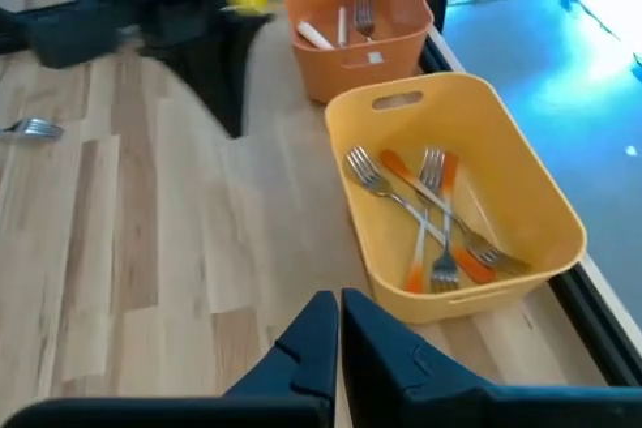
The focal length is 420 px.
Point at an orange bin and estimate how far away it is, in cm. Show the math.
Location: (360, 46)
Endpoints: (294, 52), (420, 52)
Size in the image = 420 - 294 = 126 px
Physical size ~ 12.9 cm
Distance = focal length * physical size / size in the image = 420 * 12.9 / 126 = 43.0 cm
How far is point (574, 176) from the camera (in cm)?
145.4
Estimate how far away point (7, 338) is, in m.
0.357
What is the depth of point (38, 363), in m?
0.343
